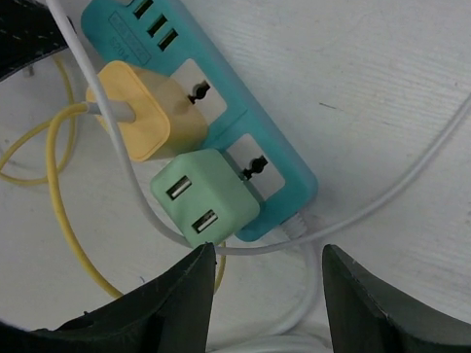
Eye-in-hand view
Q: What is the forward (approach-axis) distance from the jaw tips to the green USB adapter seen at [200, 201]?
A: Around 2cm.
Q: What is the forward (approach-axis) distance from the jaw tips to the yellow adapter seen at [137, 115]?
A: Around 5cm.
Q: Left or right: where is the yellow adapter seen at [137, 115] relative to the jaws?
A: Left.
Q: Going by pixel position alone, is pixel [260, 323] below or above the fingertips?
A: Below.
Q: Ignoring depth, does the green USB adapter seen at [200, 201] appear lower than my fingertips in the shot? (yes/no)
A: No.
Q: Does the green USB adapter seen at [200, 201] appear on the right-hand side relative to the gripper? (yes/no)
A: No.
